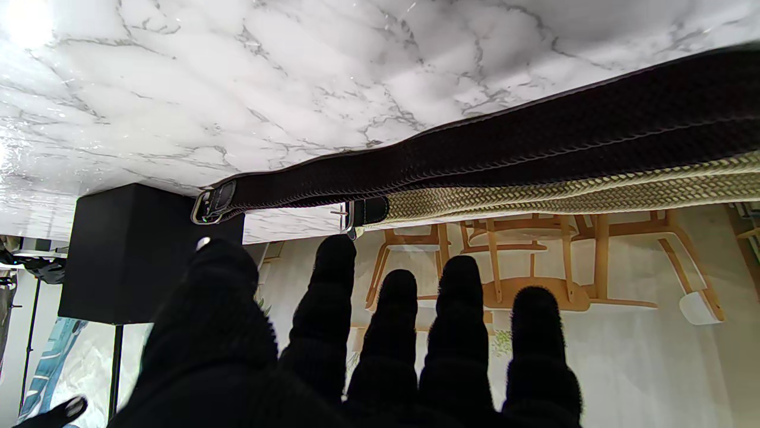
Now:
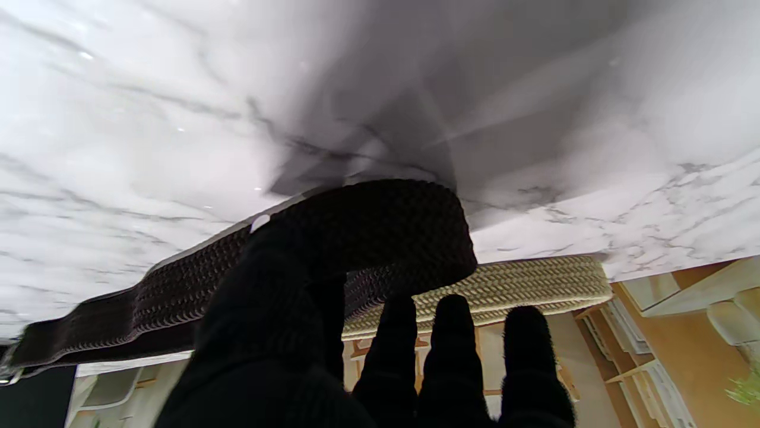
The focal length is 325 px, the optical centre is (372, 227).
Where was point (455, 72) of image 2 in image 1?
out of view
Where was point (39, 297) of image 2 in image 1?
[256, 130]
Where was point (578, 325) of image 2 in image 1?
[739, 245]
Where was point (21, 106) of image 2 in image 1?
out of view
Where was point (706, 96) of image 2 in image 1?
out of view
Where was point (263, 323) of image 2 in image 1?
on the gripper
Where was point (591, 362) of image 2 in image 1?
[749, 285]
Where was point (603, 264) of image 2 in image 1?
out of view
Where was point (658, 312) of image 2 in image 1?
out of view
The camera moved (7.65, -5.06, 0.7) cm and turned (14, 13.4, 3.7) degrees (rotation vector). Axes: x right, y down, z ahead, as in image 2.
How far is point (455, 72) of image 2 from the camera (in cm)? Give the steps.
Same point in image 1: out of view, so can't triangulate
Estimated depth: about 8.1 cm
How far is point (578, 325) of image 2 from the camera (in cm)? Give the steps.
Same point in image 1: (739, 245)
Lens distortion: too large to triangulate
Estimated depth: about 59.7 cm
